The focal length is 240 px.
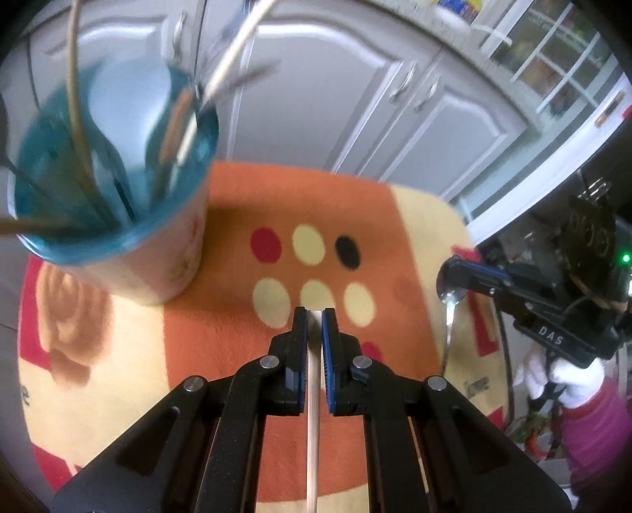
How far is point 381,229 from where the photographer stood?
0.267 metres

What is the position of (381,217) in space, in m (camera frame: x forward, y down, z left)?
(0.275, -0.048, -0.080)

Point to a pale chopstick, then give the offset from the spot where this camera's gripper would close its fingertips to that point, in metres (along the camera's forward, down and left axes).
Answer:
[313,414], offset (-0.027, 0.044, -0.001)

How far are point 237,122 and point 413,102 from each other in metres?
0.396

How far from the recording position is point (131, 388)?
0.124m

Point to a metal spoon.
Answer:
(450, 312)

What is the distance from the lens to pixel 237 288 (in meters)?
0.188

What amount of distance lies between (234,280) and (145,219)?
4.76 inches

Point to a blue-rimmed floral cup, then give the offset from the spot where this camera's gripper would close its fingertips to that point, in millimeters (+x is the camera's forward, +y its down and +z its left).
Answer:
(119, 205), offset (-21, -66, 116)

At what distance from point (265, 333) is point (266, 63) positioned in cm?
44.5

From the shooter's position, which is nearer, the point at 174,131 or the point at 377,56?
the point at 174,131

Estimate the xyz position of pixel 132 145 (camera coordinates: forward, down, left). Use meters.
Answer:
(0.105, -0.068, 0.109)

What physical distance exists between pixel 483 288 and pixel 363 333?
110 mm

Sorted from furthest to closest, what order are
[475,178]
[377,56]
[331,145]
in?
[475,178]
[331,145]
[377,56]

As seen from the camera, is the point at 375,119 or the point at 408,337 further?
the point at 375,119

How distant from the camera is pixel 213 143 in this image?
96 mm

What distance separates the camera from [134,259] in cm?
8.1

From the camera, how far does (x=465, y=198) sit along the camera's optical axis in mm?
818

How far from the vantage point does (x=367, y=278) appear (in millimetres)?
231

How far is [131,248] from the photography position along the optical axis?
0.239ft
